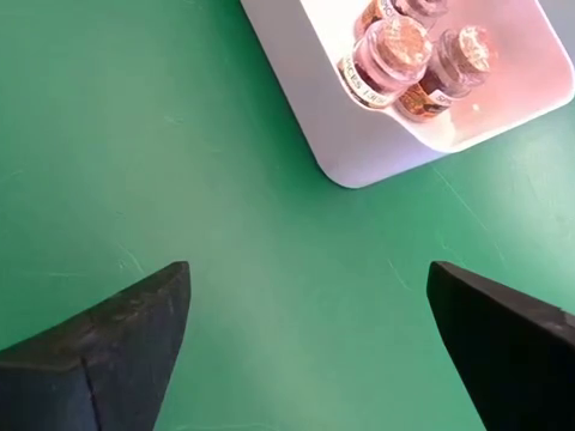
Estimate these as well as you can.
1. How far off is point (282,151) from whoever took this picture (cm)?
23.5 cm
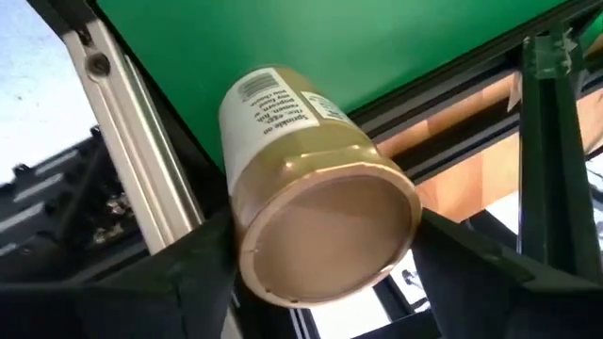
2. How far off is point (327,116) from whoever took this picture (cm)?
10.1 cm
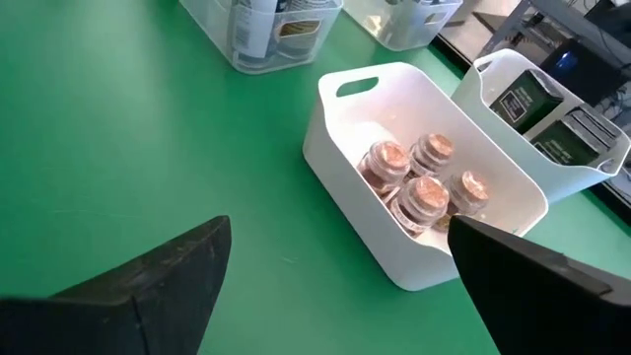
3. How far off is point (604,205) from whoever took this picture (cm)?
45.2 cm
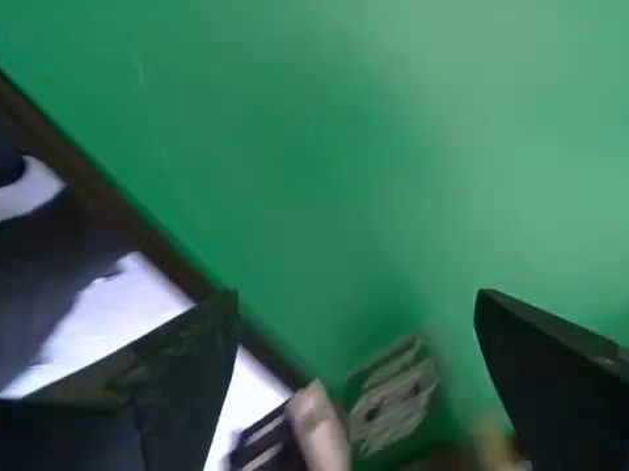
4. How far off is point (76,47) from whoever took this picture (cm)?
20.8 cm
